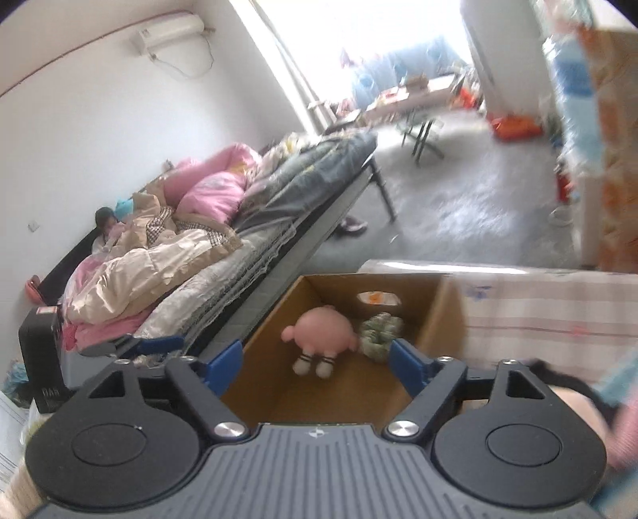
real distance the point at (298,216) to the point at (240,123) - 2.50 m
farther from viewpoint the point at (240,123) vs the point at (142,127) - the point at (240,123)
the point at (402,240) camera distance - 1.39 m
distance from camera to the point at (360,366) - 0.46 m
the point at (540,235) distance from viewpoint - 0.95 m
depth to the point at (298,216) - 0.95 m
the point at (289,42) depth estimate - 2.59 m
